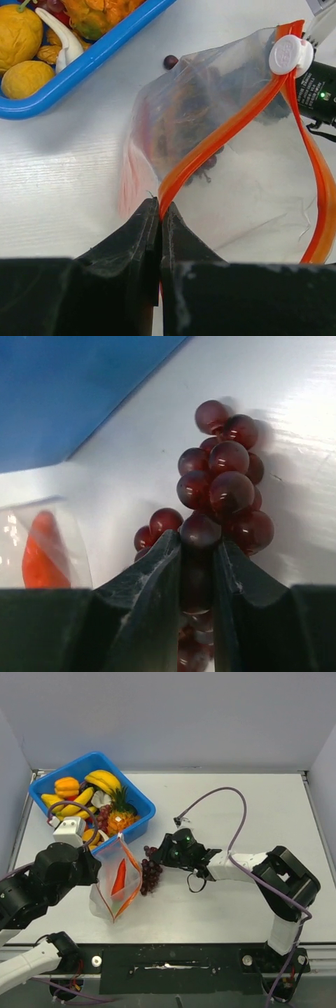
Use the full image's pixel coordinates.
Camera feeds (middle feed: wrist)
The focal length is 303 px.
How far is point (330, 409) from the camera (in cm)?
15.2
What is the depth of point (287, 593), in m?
0.034
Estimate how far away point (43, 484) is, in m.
0.333
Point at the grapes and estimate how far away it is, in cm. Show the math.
Position in the image: (223, 486)
Edge pixels: (209, 500), (252, 484)
Apparent size = √((252 − 209)² + (500 − 484)²) = 46 px
True size ≈ 2.1 cm
Distance from the camera = focal length × true size / apparent size = 303 × 2.1 / 46 = 13.8 cm
